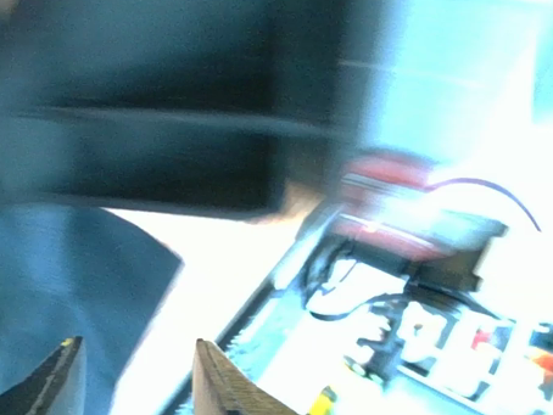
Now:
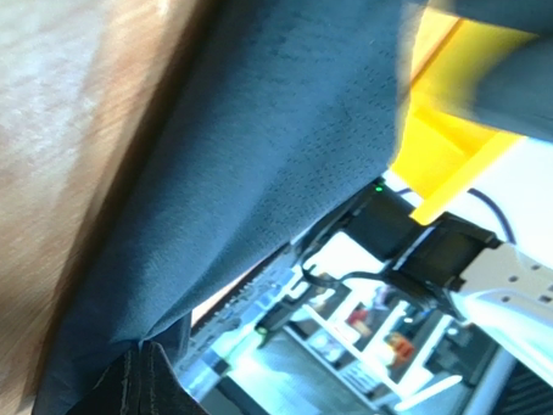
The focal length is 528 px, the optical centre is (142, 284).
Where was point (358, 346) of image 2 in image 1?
[492, 371]
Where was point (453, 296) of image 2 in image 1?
[474, 296]
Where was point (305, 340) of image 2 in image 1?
[427, 377]
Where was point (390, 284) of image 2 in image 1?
[415, 300]
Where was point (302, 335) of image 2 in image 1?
[423, 372]
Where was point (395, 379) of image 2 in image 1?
[549, 398]
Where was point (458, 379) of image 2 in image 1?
out of view
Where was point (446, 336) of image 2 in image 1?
out of view
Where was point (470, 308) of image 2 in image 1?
[502, 303]
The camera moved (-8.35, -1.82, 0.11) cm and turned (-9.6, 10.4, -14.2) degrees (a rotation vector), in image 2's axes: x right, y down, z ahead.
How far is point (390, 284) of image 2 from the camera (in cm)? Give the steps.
Same point in image 1: (415, 300)
Lens distortion: small
Corrected for the turn = (415, 300) rotated by (9.6, -10.4, 14.2) degrees = (303, 265)
Shift in x = 303 - 390 = -87 px
Pixels from centre = 303 - 142 = 161 px
Depth = (focal length * move right - pixels from centre * move ahead) / shift = (528 * (-8.35) - 161 * 0.11) / (-87) = (-4408.8 - 17.71) / (-87) = -4426.51 / (-87) = 50.9 cm
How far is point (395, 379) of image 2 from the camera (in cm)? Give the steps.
Same point in image 1: (549, 398)
Lens distortion: too large to triangulate
Depth: about 406.0 cm
